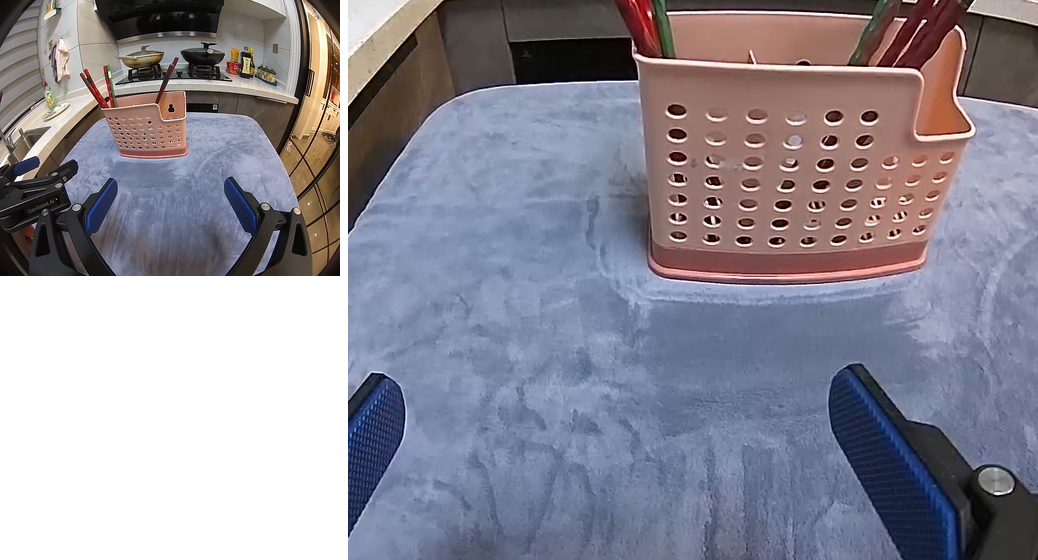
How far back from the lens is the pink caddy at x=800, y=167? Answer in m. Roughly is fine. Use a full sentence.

As far as I can tell, the pink caddy at x=800, y=167 is 0.26 m from the camera.

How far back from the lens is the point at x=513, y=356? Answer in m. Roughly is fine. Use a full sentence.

As far as I can tell, the point at x=513, y=356 is 0.29 m from the camera.

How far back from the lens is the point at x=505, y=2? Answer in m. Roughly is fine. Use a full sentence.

As far as I can tell, the point at x=505, y=2 is 0.62 m from the camera.

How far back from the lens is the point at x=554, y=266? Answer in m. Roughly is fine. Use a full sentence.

As far as I can tell, the point at x=554, y=266 is 0.33 m from the camera.

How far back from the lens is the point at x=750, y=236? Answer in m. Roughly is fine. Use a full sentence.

As far as I can tell, the point at x=750, y=236 is 0.30 m from the camera.

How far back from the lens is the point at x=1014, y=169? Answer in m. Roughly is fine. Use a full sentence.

As far as I can tell, the point at x=1014, y=169 is 0.41 m from the camera.

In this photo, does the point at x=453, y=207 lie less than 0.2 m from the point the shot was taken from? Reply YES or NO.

NO.

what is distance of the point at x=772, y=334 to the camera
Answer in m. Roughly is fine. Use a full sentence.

Looking through the camera, the point at x=772, y=334 is about 0.30 m away.

